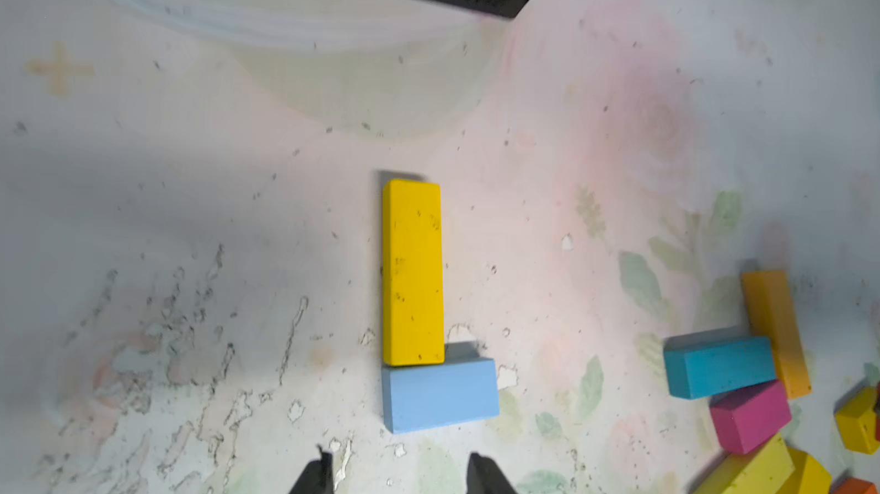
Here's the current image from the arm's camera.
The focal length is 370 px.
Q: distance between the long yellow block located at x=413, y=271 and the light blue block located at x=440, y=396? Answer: Approx. 0.060 metres
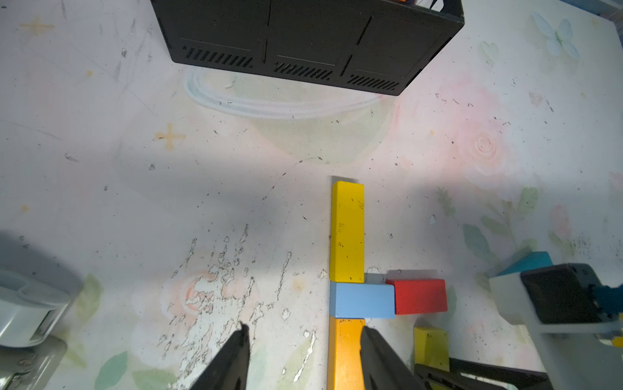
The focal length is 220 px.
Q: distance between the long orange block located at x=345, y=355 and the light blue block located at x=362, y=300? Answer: Approx. 0.045 metres
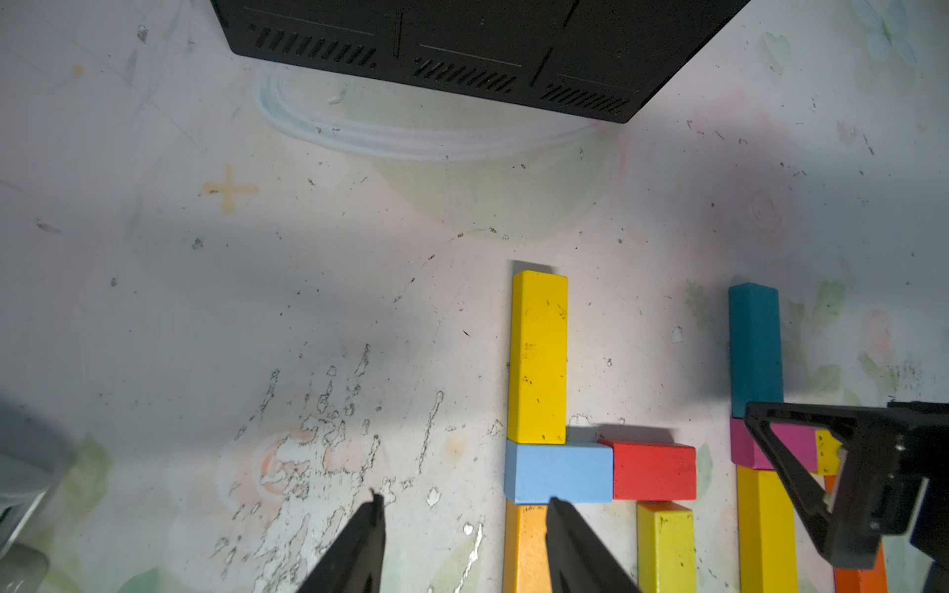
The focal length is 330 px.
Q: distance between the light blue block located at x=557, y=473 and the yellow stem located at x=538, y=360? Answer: Approx. 0.057 metres
